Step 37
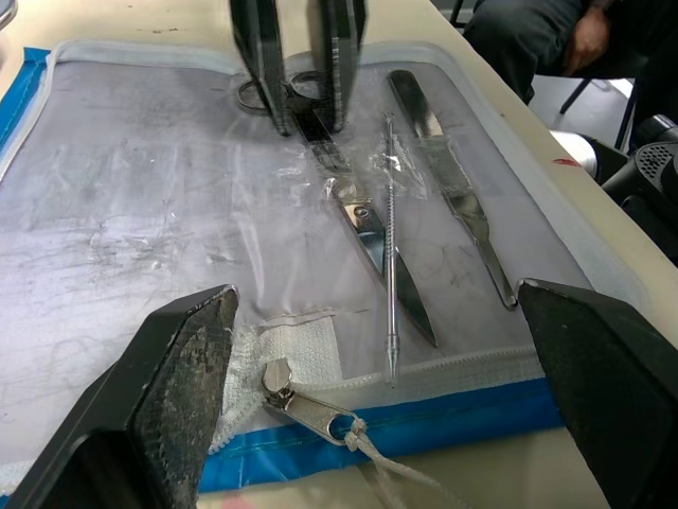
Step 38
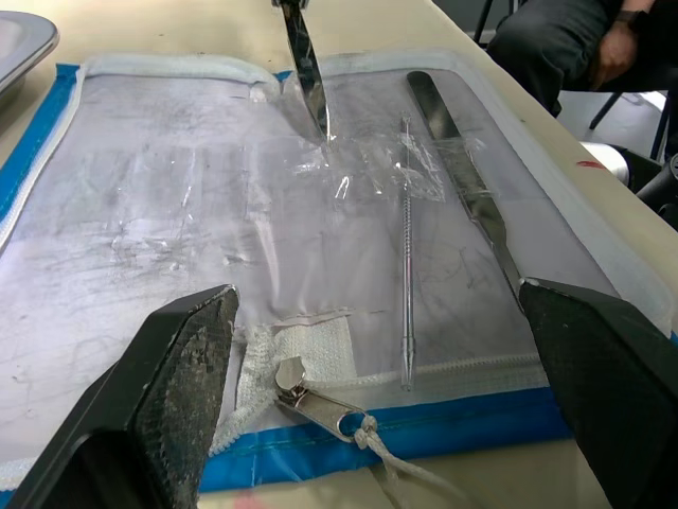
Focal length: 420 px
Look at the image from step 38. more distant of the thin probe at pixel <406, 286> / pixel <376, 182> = pixel <376, 182>
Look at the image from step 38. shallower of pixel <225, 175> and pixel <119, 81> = pixel <225, 175>
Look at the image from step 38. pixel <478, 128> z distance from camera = 15.9 cm
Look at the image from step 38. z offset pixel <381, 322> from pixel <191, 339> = 2.9 cm
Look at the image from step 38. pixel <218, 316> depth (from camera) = 8.7 cm
